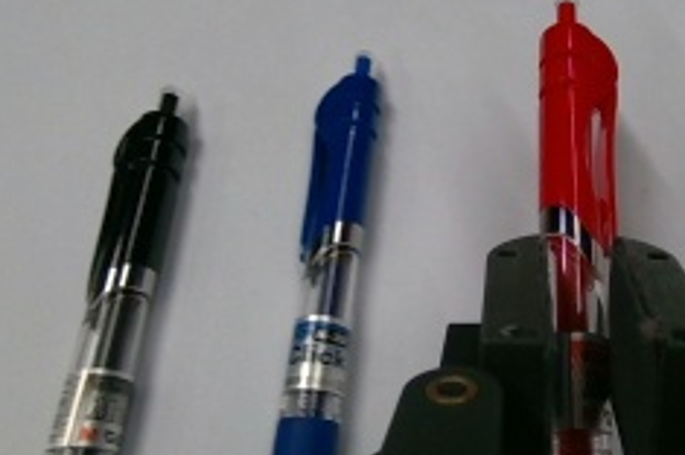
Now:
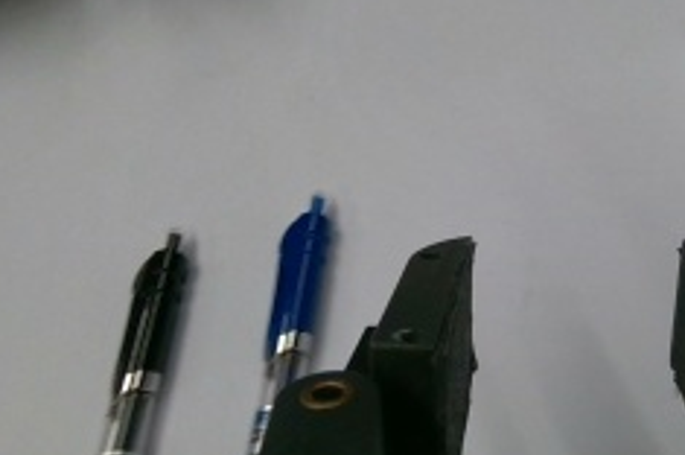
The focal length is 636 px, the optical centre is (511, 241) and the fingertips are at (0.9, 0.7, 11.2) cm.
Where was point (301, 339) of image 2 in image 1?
[350, 233]
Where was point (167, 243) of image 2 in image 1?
[160, 105]
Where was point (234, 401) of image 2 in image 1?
[259, 309]
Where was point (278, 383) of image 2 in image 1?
[324, 287]
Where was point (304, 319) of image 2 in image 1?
[353, 208]
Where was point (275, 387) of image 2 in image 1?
[320, 292]
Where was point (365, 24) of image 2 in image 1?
out of view
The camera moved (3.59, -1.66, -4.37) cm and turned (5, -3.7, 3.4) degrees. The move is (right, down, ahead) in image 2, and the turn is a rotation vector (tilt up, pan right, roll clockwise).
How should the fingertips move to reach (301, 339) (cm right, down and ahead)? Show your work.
In image 1: (350, 233)
Lens distortion: small
With the camera's turn undone = (350, 233) rotated by (-5, 3.7, -3.4) degrees = (394, 297)
Parallax in x = 394 - 301 = 93 px
Pixels from centre = 394 - 511 = -117 px
Depth = (focal length * move right - pixels from centre * move ahead) / parallax = (636 * 3.59 - (-117) * (-4.37)) / 93 = (2283.24 - 511.29) / 93 = 1771.95 / 93 = 19.1 cm
Right of the camera = (x - centre x) * depth / focal length = (301 - 511) * 19.1 / 636 = -6.3 cm
Down from the camera = (y - centre y) * depth / focal length = (339 - 241) * 19.1 / 636 = 2.9 cm
From the fingertips = (right, down, depth) - fingertips = (-6.3, 2.9, 19.1) - (0.9, 0.7, 11.2) = (-7.2, 2.2, 7.9) cm
Would the fingertips close on that exact spot? no
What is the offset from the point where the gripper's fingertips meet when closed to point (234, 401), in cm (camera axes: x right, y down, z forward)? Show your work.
In image 1: (259, 309)
Lens distortion: small
With the camera's turn undone = (259, 309) rotated by (-5, 3.7, -3.4) degrees = (308, 377)
Parallax in x = 308 - 234 = 74 px
Pixels from centre = 308 - 511 = -203 px
Depth = (focal length * move right - pixels from centre * move ahead) / parallax = (636 * 3.59 - (-203) * (-4.37)) / 74 = (2283.24 - 887.11) / 74 = 1396.13 / 74 = 18.9 cm
Right of the camera = (x - centre x) * depth / focal length = (234 - 511) * 18.9 / 636 = -8.2 cm
Down from the camera = (y - centre y) * depth / focal length = (401 - 241) * 18.9 / 636 = 4.8 cm
From the fingertips = (right, down, depth) - fingertips = (-8.2, 4.8, 18.9) - (0.9, 0.7, 11.2) = (-9.1, 4.1, 7.7) cm
Would the fingertips close on that exact spot? no
